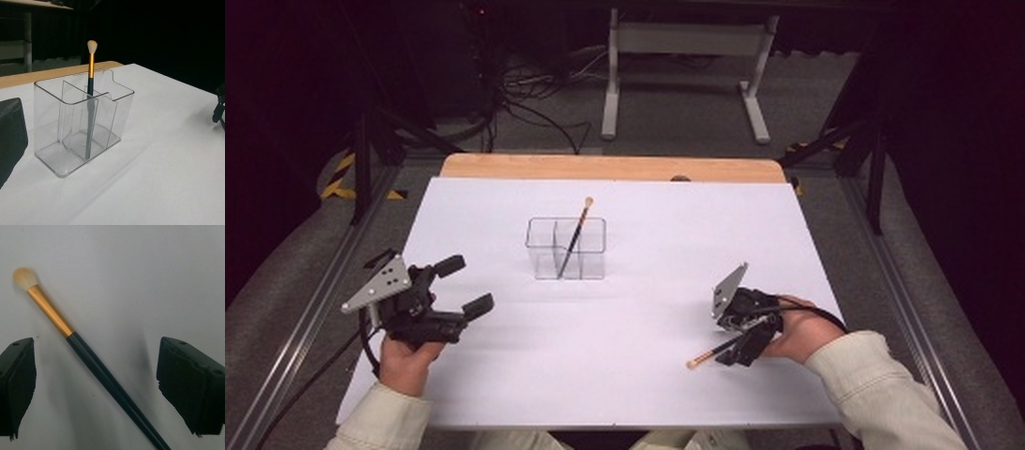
Measured from the camera, the loose brush seen at column 81, row 347 is 113mm away.
The vector from the loose brush seen at column 81, row 347 to the point at column 111, row 314 has a length of 25mm.
The distance separating the point at column 103, row 272 and the point at column 100, row 355 is roughly 48mm.
From the viewpoint of this photo, the point at column 39, row 317 is 115mm away.
From the viewpoint of this photo, the point at column 224, row 321 is 126mm away.
